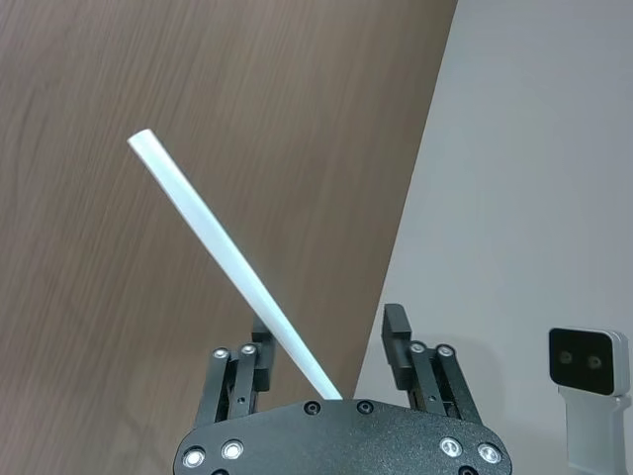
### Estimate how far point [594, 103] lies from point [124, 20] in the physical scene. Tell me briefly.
I'd say 65.1 cm.

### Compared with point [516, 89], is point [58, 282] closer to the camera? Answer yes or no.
Yes

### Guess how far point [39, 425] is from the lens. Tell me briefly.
30.2 cm.

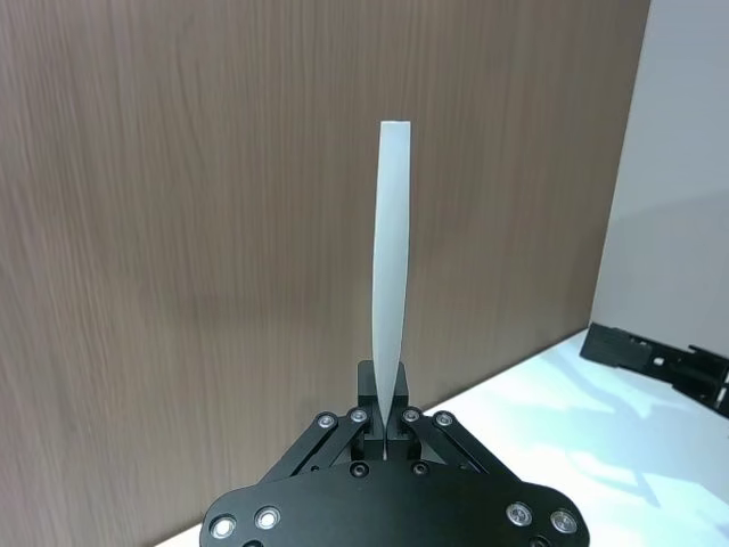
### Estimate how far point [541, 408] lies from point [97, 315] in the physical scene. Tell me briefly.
I'd say 57.5 cm.

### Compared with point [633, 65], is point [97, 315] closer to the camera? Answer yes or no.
Yes

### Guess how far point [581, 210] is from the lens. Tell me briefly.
69.1 cm.

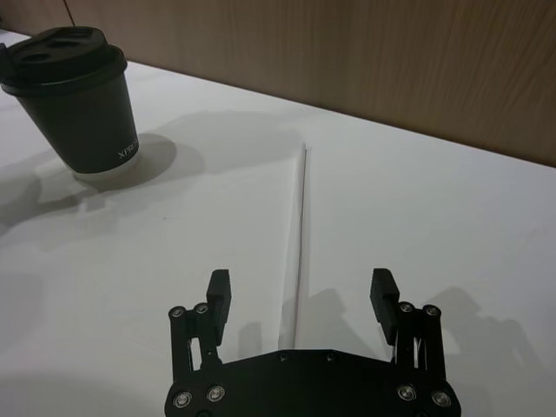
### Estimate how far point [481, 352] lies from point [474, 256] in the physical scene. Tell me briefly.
I'd say 7.4 cm.

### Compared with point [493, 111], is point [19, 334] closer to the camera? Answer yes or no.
Yes

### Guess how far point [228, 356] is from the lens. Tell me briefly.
21.8 cm.

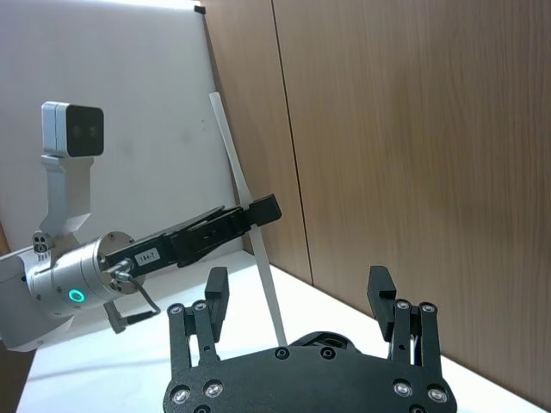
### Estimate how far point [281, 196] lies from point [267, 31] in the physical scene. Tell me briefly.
I'd say 30.2 cm.

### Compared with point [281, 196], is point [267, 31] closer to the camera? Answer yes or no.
Yes

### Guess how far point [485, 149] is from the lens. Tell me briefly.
29.9 cm.

